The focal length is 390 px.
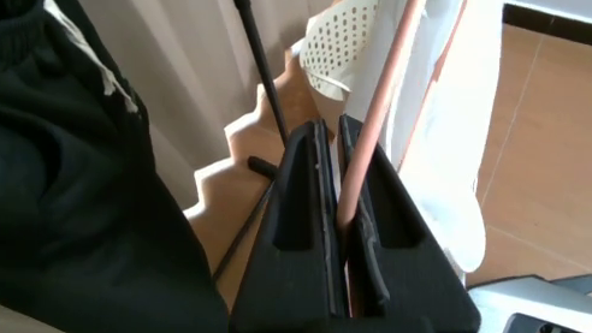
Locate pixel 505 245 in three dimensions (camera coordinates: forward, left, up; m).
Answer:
(1.102, -0.597, -0.225)

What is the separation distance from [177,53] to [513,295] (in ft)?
2.953

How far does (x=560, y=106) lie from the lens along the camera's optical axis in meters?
1.262

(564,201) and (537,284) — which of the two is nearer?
(537,284)

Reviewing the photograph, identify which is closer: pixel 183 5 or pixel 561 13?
pixel 183 5

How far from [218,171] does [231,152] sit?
80 mm

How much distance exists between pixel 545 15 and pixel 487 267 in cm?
92.9

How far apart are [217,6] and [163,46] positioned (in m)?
0.169

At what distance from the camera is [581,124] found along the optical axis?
1.216m

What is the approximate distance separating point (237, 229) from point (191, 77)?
0.503 m

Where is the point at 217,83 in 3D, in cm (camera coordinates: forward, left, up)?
(105.7, 21.4, 22.8)

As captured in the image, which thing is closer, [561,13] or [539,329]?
[539,329]

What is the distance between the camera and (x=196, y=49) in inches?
36.64

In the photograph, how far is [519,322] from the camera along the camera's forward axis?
0.793 m

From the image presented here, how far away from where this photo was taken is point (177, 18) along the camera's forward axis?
83.5 cm

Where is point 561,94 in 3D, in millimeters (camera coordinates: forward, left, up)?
(1278, -893, 243)

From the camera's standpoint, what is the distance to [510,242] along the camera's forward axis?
1104 millimetres

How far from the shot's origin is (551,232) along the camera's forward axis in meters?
1.092

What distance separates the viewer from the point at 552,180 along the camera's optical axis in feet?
3.796

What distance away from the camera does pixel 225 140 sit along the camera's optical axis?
123.7 centimetres

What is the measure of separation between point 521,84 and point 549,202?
0.441 meters
